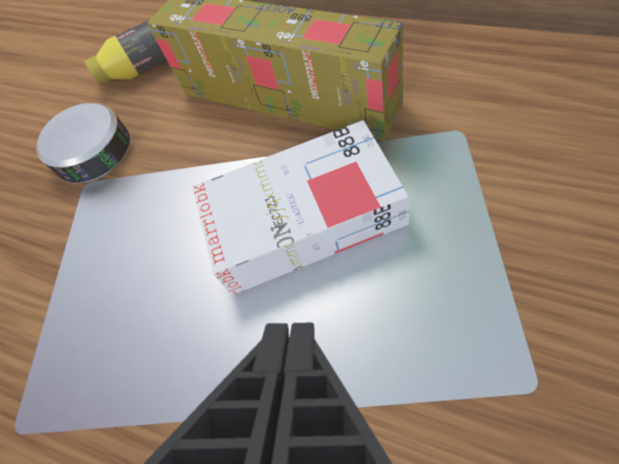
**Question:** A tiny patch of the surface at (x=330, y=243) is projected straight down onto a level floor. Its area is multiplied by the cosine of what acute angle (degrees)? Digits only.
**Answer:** 90

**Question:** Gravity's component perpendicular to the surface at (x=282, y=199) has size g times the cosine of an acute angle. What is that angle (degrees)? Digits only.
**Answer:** 0

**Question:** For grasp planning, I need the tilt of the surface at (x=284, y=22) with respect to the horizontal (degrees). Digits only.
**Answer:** 0

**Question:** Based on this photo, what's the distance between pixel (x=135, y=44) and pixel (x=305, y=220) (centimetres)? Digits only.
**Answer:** 32

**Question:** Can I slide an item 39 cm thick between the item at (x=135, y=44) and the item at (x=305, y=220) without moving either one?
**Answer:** No

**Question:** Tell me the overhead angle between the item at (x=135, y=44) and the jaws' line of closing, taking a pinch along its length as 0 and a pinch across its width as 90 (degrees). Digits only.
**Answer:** 30

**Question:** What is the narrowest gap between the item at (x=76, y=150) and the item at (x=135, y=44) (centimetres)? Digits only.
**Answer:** 5

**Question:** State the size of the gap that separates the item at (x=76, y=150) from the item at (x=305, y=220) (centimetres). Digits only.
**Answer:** 12

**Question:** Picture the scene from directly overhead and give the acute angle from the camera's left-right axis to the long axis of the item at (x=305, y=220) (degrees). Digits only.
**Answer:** 19

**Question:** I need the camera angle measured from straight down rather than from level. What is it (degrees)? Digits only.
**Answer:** 31

